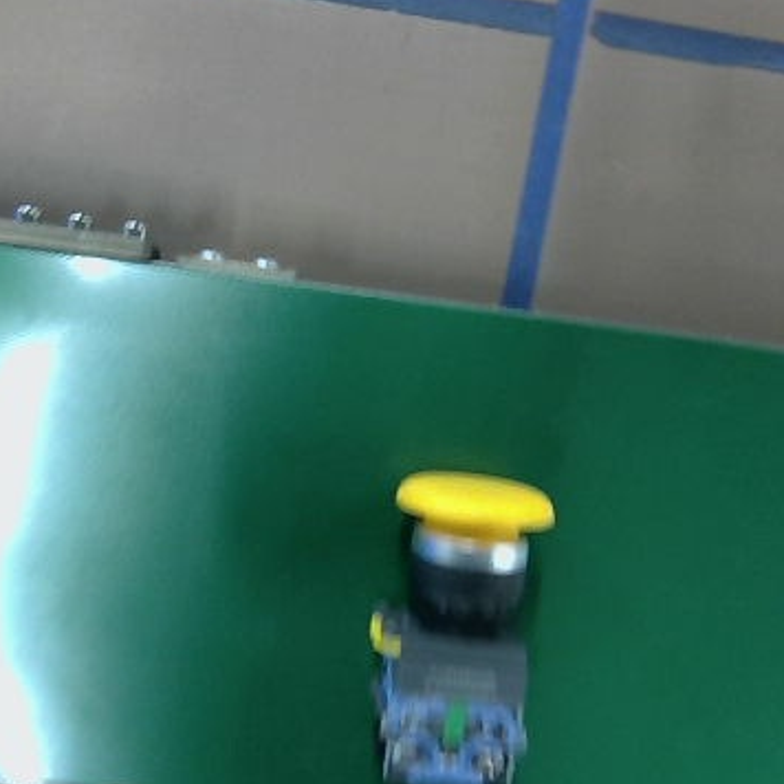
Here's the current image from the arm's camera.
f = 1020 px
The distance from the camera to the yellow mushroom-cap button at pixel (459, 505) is 268 millimeters.
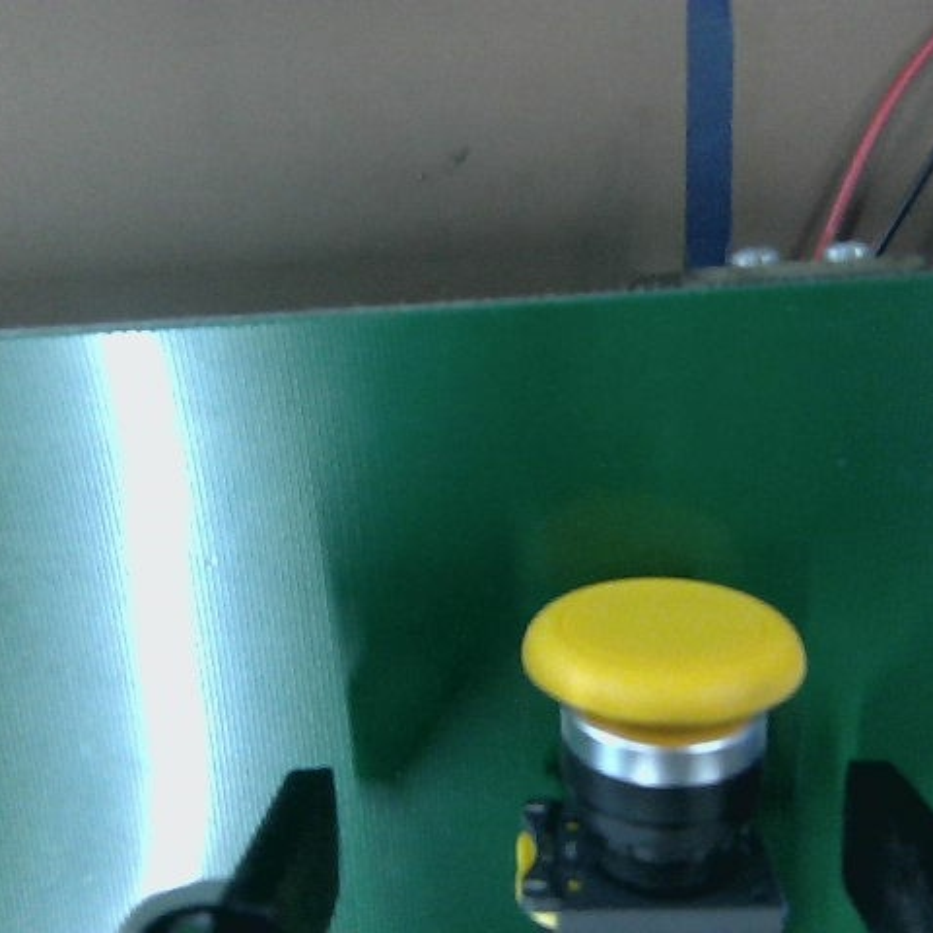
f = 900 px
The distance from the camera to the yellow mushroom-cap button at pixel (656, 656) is 127 millimeters.
